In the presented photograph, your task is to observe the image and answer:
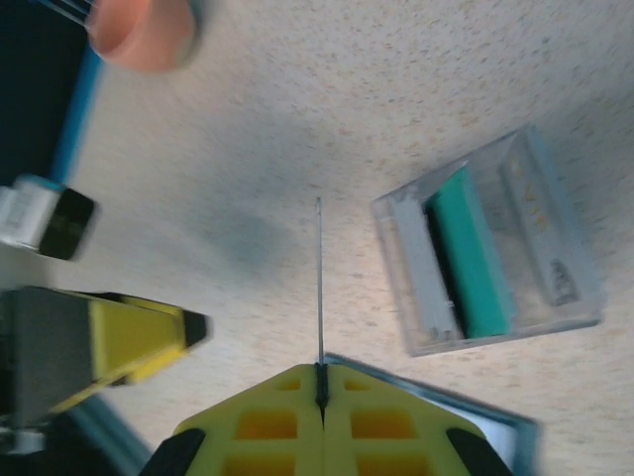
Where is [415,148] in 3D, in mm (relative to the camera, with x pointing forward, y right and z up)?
(297, 74, 72)

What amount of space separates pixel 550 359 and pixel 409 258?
10.5 cm

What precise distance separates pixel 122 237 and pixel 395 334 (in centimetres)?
38.0

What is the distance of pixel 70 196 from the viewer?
0.743ft

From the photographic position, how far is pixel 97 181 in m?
0.548

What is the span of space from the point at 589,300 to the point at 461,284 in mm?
64

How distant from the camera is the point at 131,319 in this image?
0.592 feet

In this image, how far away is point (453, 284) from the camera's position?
233 mm

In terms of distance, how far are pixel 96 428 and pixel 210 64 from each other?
457 mm

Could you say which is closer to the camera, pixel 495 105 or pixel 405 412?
pixel 405 412

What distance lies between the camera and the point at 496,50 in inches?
10.77

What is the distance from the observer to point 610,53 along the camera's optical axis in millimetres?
236

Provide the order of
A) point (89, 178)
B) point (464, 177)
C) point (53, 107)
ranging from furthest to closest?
1. point (53, 107)
2. point (89, 178)
3. point (464, 177)

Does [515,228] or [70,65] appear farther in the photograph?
[70,65]

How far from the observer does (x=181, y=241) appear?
43.1cm

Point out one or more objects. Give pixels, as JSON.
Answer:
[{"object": "card", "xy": [319, 269]}]

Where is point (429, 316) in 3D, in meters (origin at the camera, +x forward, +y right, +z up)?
(0.221, 0.063, -0.043)

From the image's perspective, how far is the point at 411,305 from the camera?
0.926 ft
